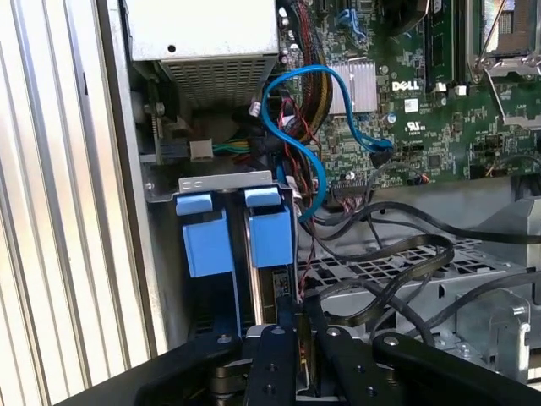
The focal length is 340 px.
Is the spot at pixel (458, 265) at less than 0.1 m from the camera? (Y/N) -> N
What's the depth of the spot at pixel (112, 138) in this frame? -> About 0.296 m
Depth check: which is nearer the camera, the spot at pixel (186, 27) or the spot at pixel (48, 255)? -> The spot at pixel (186, 27)
